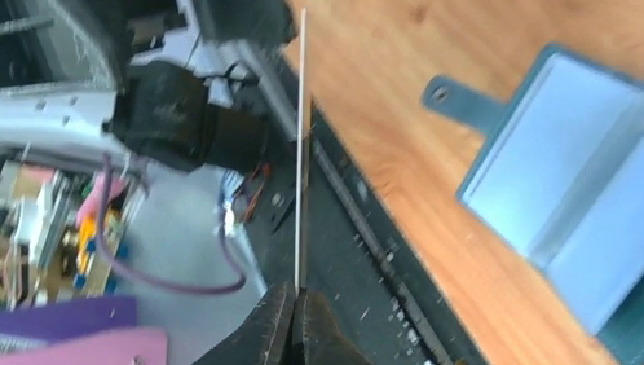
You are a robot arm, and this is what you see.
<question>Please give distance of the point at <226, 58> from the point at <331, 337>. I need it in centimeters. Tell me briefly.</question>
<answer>Best guess: 59.4 cm.</answer>
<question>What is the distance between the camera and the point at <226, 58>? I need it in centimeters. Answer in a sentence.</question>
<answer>It's 65.8 cm away.</answer>
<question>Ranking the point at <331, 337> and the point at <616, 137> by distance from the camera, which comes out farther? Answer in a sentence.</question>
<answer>The farther one is the point at <616, 137>.</answer>
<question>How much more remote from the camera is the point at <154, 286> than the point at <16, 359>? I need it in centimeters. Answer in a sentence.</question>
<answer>The gap is 14.8 cm.</answer>
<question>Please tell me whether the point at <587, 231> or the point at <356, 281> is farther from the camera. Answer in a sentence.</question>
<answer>The point at <356, 281> is further away.</answer>
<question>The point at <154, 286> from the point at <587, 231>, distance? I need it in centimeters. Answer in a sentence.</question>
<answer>It's about 61.7 cm.</answer>
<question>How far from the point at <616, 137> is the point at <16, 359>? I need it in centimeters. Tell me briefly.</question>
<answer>Just about 63.0 cm.</answer>
